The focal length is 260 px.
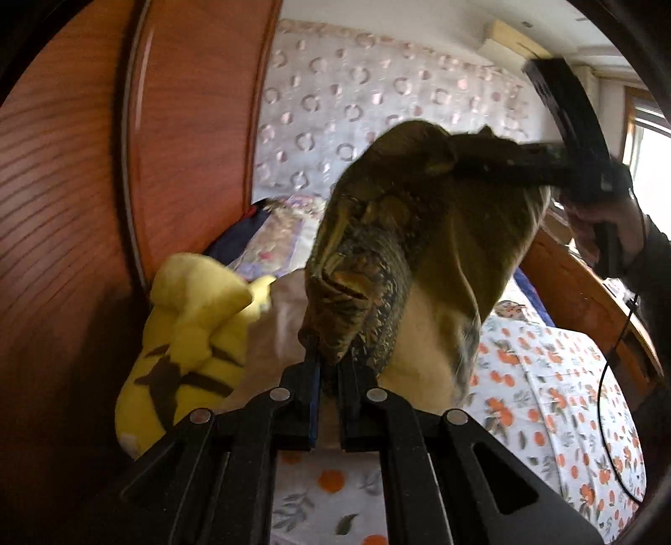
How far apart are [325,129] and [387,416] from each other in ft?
6.378

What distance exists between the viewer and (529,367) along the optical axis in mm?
252

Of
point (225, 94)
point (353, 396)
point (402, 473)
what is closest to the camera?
point (402, 473)

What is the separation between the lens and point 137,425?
199mm

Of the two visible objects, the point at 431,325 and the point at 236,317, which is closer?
the point at 431,325

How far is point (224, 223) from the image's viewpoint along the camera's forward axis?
2.937ft

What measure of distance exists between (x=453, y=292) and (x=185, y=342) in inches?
11.36

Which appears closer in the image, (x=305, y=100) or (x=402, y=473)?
(x=402, y=473)

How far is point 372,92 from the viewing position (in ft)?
4.750

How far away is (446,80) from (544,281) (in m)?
1.612

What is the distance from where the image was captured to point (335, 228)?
0.128 m

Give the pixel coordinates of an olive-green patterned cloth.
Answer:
[424, 235]

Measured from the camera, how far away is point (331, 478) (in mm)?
139

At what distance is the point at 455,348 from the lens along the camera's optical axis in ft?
0.472

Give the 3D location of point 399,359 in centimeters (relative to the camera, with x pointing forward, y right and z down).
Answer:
(13.0, 3.7, 4.1)

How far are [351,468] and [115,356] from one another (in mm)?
560

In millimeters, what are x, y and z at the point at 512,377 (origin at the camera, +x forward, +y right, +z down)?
(237, 219, 114)

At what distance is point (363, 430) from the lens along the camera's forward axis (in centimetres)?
6.9

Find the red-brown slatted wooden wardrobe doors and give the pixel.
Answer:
(84,210)
